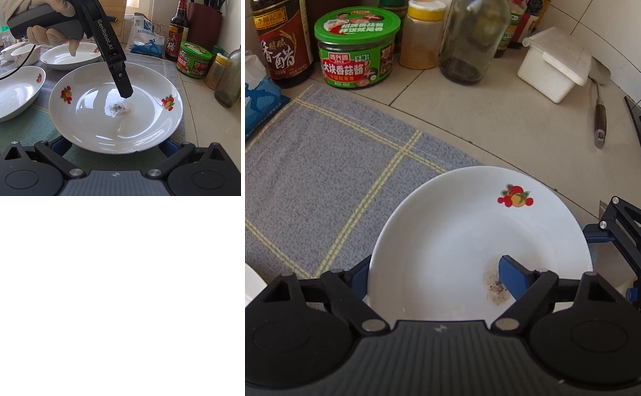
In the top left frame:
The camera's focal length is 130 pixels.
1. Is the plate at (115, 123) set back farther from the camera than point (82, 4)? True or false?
True
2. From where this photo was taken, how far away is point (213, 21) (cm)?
About 30.6 cm
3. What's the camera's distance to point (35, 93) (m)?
About 0.184 m
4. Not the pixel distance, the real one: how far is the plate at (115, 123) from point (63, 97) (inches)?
About 2.9 in
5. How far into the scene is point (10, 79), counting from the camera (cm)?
About 24.5 cm
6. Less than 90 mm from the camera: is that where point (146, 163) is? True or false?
False
